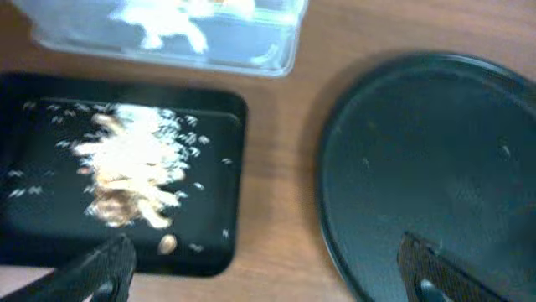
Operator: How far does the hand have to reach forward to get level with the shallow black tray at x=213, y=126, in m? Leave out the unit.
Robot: 0.236
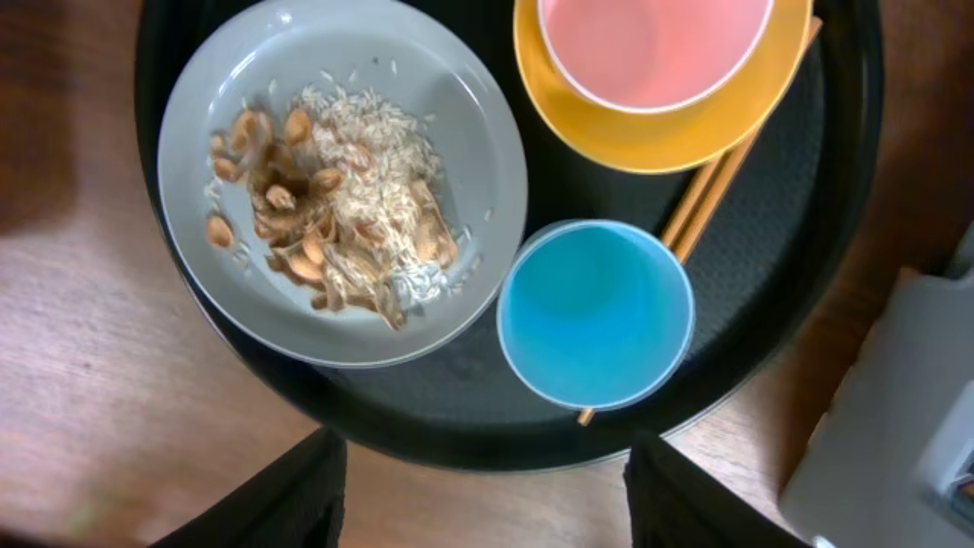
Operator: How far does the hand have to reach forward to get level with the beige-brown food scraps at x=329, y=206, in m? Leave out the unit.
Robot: 0.172
